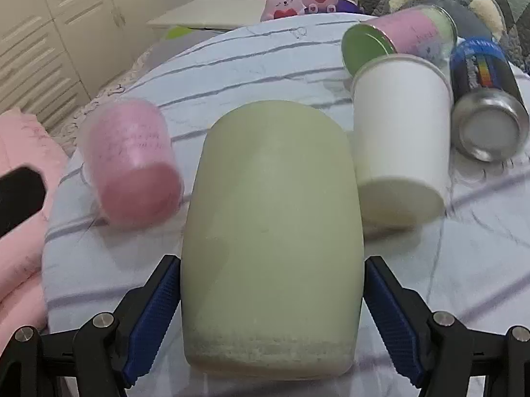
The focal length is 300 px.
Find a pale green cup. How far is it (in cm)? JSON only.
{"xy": [272, 240], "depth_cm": 9.1}
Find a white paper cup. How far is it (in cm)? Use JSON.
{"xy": [403, 134], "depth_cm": 13.8}
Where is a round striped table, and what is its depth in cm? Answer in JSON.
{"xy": [519, 264], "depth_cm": 12.7}
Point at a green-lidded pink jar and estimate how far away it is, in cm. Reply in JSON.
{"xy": [398, 39], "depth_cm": 20.7}
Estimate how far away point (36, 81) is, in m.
1.19
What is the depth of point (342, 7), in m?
0.79
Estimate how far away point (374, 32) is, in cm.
21.0
